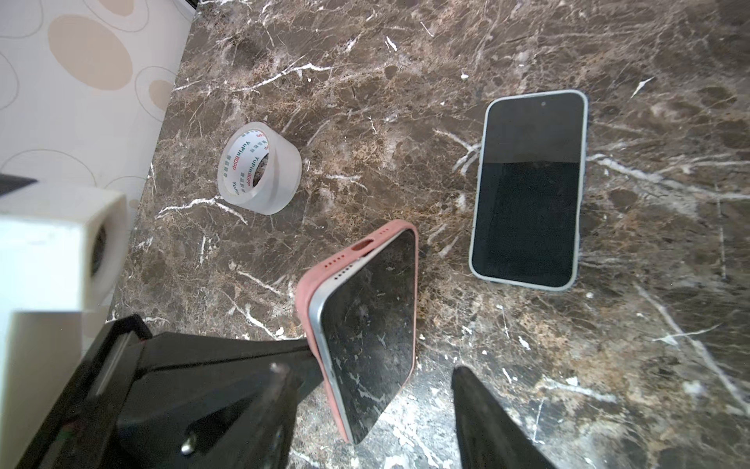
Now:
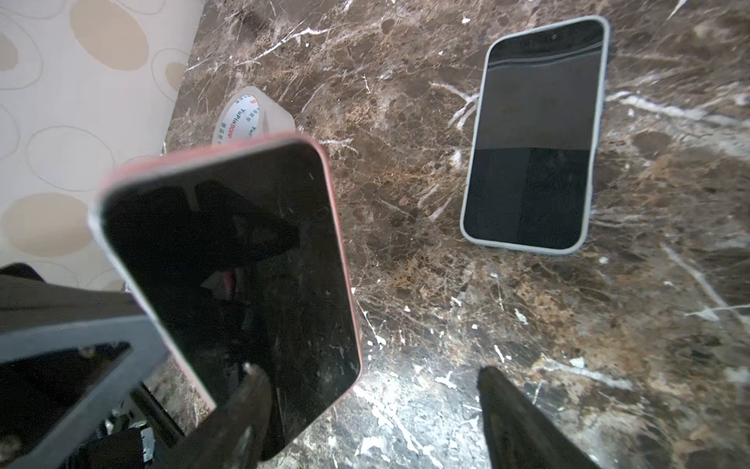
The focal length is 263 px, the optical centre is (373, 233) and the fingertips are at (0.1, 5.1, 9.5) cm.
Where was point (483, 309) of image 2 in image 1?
[491, 336]
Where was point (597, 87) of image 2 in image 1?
[581, 149]
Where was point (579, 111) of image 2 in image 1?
[567, 168]
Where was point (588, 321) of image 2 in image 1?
[579, 346]
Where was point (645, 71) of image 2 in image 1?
[615, 138]
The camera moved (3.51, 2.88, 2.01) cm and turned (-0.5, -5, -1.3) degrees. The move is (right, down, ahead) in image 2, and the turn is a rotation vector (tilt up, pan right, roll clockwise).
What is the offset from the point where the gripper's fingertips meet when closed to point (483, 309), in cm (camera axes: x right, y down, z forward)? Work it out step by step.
Match in image 1: (491, 336)
Lens distortion: small
With the camera's turn undone = (491, 336) rotated by (0.5, 5, 1.3) degrees = (517, 341)
Disparity in x = 517 - 483 = 34 px
Pixels from centre = 517 - 373 = 144 px
Depth = (focal length · move right - pixels from centre · move ahead) / disparity = (263 · 3.51 - 144 · 2.01) / 34 = (923.13 - 289.44) / 34 = 633.69 / 34 = 18.6 cm
Right of the camera ≈ 7.7 cm
Down from the camera ≈ 5.0 cm
From the fingertips = (right, down, depth) - fingertips = (7.7, 5.0, 18.6) - (0.1, 5.1, 9.5) = (7.6, -0.1, 9.1) cm
Is that point where the fingertips would close? no
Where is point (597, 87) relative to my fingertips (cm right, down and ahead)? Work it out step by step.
Match in image 1: (581, 149)
Lens distortion: small
With the camera's turn undone = (581, 149) rotated by (0.5, 5, 1.3) degrees = (624, 145)
Disparity in y = 145 - 87 = 58 px
Pixels from centre = 145 - 233 = -88 px
Depth = (focal length · move down - pixels from centre · move ahead) / disparity = (263 · 2.88 - (-88) · 2.01) / 58 = (757.44 - (-176.88)) / 58 = 934.32 / 58 = 16.1 cm
Right of the camera ≈ 13.8 cm
Down from the camera ≈ -8.4 cm
From the fingertips = (right, down, depth) - fingertips = (13.8, -8.4, 16.1) - (0.1, 5.1, 9.5) = (13.7, -13.5, 6.6) cm
Is that point where the fingertips would close? no
